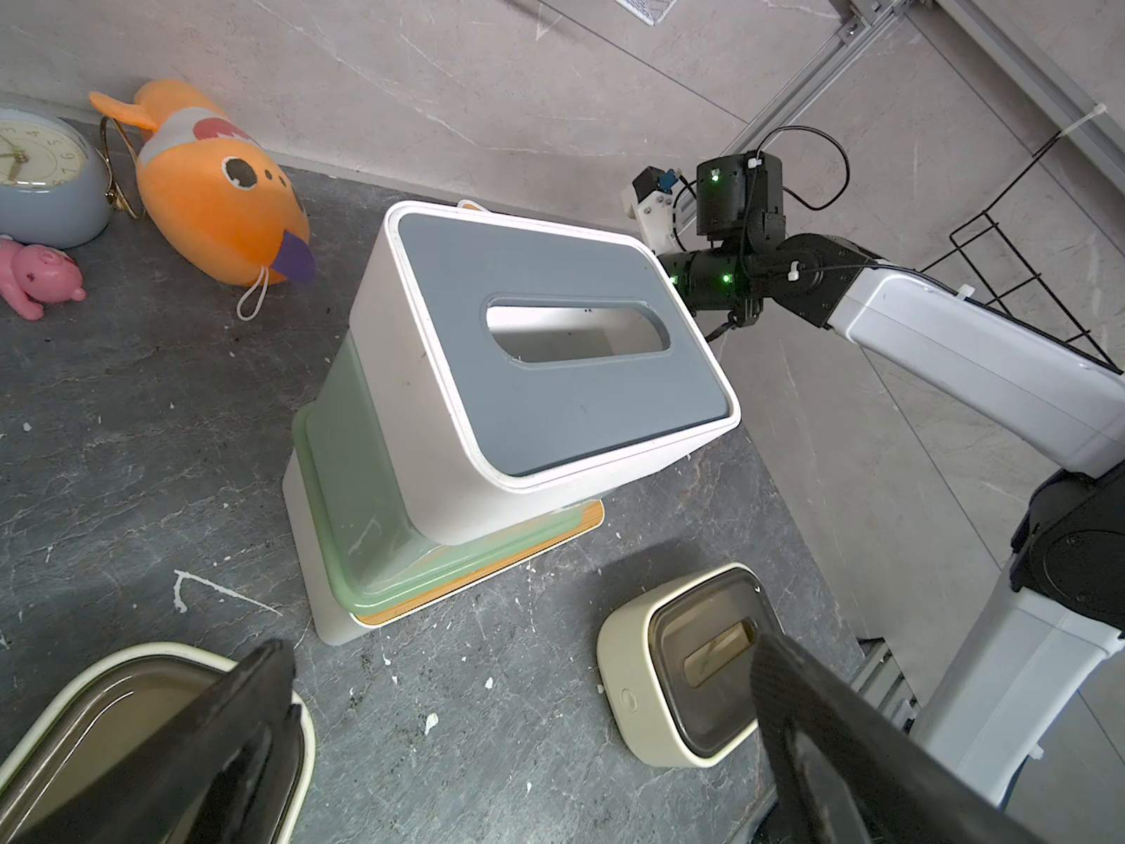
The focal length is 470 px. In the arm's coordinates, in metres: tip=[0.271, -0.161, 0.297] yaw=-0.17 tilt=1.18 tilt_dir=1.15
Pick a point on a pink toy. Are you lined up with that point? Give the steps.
Pink toy: pixel (24, 271)
Going straight down, the gripper lands at: (314, 737)
Gap right in the picture: about -0.232 m
Gap up in the picture: about 0.231 m
Picture right, in the arm's axes = (cos(yaw), sin(yaw)) = (cos(-0.17), sin(-0.17)) = (0.986, -0.169)
Picture up, in the arm's axes = (-sin(yaw), cos(yaw)) = (0.169, 0.986)
Move = gap right * picture right + gap up * picture up = -0.232 * (0.986, -0.169) + 0.231 * (0.169, 0.986) = (-0.190, 0.267) m
New position = tip + move = (0.271, -0.161) + (-0.190, 0.267) = (0.081, 0.106) m
Length of the move = sqrt((-0.190)^2 + 0.267^2) = 0.328 m
Lined up (within 0.02 m)? 0.328 >= 0.02, so no
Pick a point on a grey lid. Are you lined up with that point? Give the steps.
Grey lid: pixel (554, 411)
Going straight down, the gripper lands at: (314, 737)
Gap right in the picture: about 0.031 m
Gap up in the picture: about 0.091 m
Picture right, in the arm's axes = (cos(yaw), sin(yaw)) = (cos(-0.17), sin(-0.17)) = (0.986, -0.169)
Picture up, in the arm's axes = (-sin(yaw), cos(yaw)) = (0.169, 0.986)
Move = gap right * picture right + gap up * picture up = 0.031 * (0.986, -0.169) + 0.091 * (0.169, 0.986) = (0.046, 0.084) m
New position = tip + move = (0.271, -0.161) + (0.046, 0.084) = (0.317, -0.077) m
Length of the move = sqrt(0.046^2 + 0.084^2) = 0.096 m
Lined up (within 0.02 m)? 0.096 >= 0.02, so no
